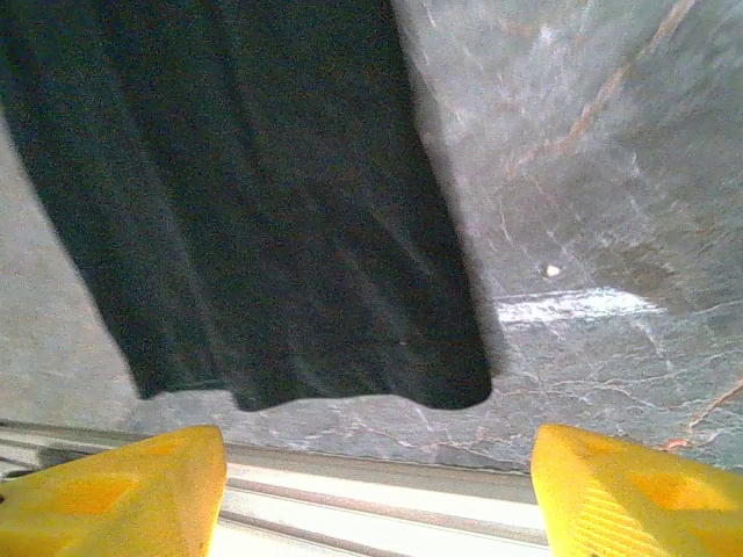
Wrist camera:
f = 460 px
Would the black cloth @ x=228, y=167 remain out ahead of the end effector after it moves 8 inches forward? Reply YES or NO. NO
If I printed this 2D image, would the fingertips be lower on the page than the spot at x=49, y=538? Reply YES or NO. NO
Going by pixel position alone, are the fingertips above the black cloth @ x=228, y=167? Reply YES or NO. NO
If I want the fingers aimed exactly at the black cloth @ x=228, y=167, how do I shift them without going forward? 2.4 inches left, then 1.2 inches up
